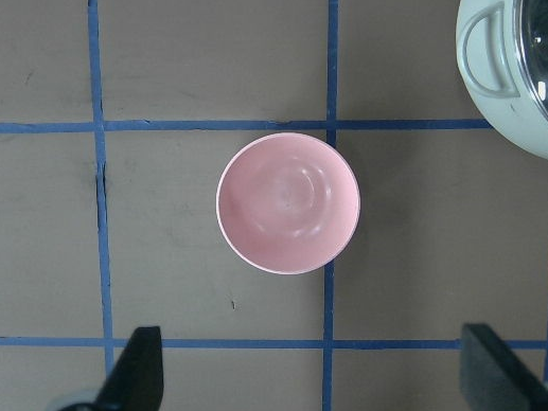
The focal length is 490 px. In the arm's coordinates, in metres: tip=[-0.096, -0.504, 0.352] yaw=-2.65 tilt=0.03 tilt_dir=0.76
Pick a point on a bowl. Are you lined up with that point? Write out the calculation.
Bowl: at (286, 200)
Spot straight below the gripper: (292, 178)
Gap right in the image: about -0.007 m
Gap up in the image: about -0.024 m
Image right, in the arm's axes = (cos(yaw), sin(yaw)) = (cos(-2.65), sin(-2.65)) = (-0.882, -0.472)
Image up, in the arm's axes = (-sin(yaw), cos(yaw)) = (0.472, -0.882)
Move = gap right * image right + gap up * image up = -0.007 * (-0.882, -0.472) + (-0.024) * (0.472, -0.882) = (-0.005, 0.024) m
Goal = tip + move = (-0.096, -0.504) + (-0.005, 0.024) = (-0.101, -0.480) m
Distance to move = sqrt((-0.005)^2 + 0.024^2) = 0.025 m
Lined up (within 0.02 m)? 0.025 >= 0.02, so no
